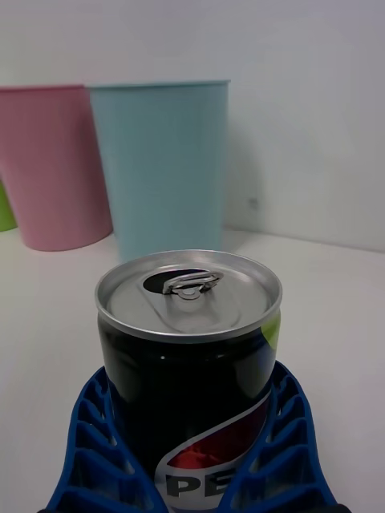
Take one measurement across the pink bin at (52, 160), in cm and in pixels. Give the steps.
Actual size ≈ 21.7 cm
Opposite edges: (36, 88), (64, 250)
Size in the image = √((64 − 36)² + (250 − 88)²) = 164 px
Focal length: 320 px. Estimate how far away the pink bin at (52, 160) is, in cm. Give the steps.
Depth = focal length × actual size / size in the image = 320 × 21.7 / 164 = 42.3 cm
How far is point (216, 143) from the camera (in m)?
0.348
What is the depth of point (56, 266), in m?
0.435
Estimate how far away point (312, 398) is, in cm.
24.7
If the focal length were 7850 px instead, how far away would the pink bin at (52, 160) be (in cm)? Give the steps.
Depth = focal length × actual size / size in the image = 7850 × 21.7 / 164 = 1038.7 cm
